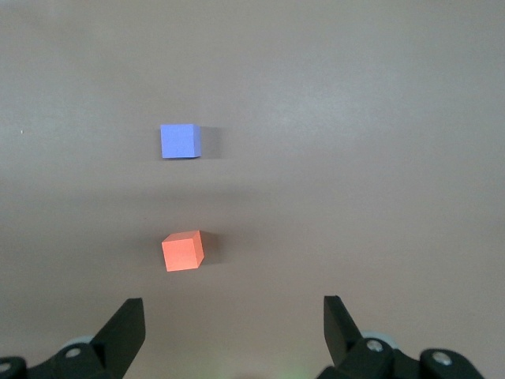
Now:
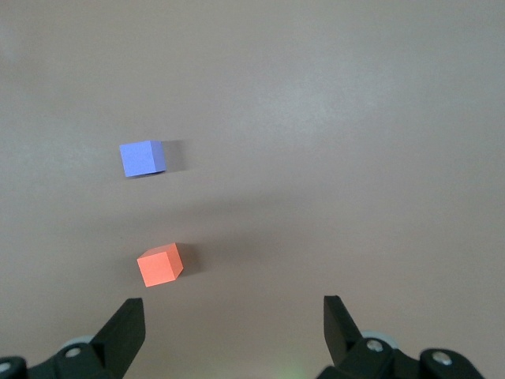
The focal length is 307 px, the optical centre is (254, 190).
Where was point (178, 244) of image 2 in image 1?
[202, 232]
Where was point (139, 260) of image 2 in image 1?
[163, 243]
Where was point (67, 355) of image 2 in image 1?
on the gripper
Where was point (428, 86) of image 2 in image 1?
[475, 107]
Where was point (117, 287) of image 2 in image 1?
[134, 268]
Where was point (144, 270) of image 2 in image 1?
[167, 254]
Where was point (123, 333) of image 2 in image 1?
on the gripper
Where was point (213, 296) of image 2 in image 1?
[230, 288]
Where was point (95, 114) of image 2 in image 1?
[135, 90]
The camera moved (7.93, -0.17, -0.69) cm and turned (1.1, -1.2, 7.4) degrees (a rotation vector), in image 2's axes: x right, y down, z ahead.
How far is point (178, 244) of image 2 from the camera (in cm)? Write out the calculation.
In image 1: (202, 232)
Lens distortion: small
Without the rotation = (202, 232) rotated by (-1.1, 1.2, -7.4) degrees = (215, 244)
Disparity in x = 215 - 178 = 37 px
Pixels from centre = 215 - 254 = -39 px
Depth = (focal length * move right - pixels from centre * move ahead) / disparity = (307 * 7.93 - (-39) * (-0.69)) / 37 = (2434.51 - 26.91) / 37 = 2407.6 / 37 = 65.1 cm
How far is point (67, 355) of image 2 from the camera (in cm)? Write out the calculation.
In image 1: it moves with the camera, so can't triangulate
Depth by eye: about 10.2 cm
